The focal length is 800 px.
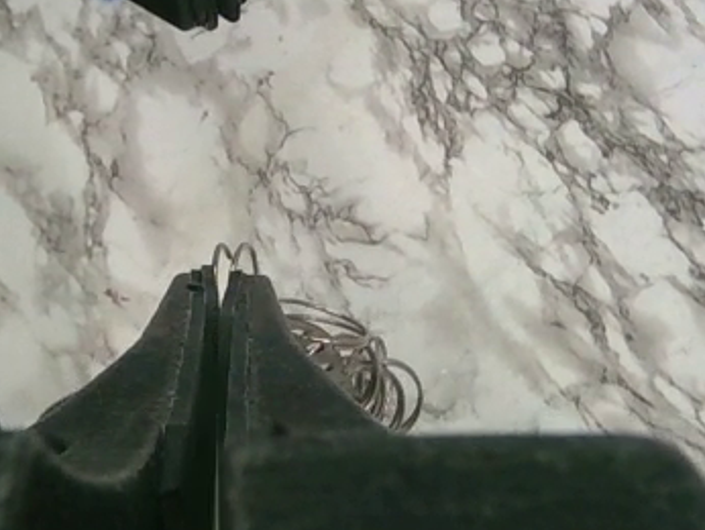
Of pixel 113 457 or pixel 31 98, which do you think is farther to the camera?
pixel 31 98

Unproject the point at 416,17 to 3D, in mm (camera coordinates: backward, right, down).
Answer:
(-553, 45, -173)

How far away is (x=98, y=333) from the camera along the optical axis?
424 millimetres

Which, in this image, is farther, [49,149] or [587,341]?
[49,149]

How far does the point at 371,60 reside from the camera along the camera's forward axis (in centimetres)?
53.0

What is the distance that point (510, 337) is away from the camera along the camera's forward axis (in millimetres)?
433

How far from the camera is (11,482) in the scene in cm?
3.5

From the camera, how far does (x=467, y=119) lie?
1.664 ft

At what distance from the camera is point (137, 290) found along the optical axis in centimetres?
43.8

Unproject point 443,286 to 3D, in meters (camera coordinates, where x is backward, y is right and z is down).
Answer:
(-0.447, 0.048, 0.011)

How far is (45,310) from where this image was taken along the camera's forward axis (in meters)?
0.429

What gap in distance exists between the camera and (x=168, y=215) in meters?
0.463

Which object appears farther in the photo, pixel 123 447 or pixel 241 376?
pixel 241 376

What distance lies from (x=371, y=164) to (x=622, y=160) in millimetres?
150

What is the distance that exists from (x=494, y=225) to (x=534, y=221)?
0.024 m

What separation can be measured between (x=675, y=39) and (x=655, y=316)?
21.5cm

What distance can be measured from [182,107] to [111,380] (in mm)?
436
